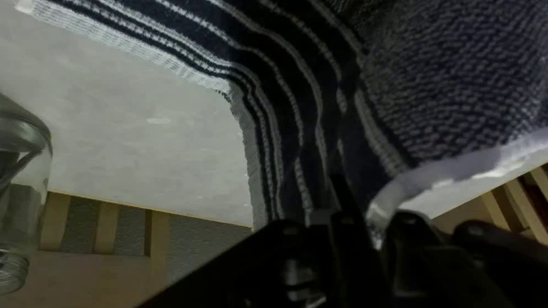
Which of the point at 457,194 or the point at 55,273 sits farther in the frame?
the point at 457,194

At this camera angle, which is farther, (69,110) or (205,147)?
(205,147)

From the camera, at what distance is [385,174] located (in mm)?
135

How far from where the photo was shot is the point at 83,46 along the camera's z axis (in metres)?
0.309

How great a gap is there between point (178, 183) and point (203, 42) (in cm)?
23.0

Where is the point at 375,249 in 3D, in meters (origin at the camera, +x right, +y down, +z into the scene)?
(0.026, 0.025, 0.104)

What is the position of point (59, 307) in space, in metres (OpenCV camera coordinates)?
(-0.252, 0.181, 0.481)

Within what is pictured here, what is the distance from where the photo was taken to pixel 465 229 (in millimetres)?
119

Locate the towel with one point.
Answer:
(482, 50)

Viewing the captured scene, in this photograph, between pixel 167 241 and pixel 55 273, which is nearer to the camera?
pixel 55 273

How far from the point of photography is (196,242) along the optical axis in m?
0.596

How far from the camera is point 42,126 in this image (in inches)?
14.75

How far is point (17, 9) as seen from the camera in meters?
0.274

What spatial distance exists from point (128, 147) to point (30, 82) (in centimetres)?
11.1

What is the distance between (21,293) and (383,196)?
1.617ft

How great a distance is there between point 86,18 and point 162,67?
0.073m

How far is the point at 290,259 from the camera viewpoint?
0.371 feet

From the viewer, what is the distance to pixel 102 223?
54.3cm
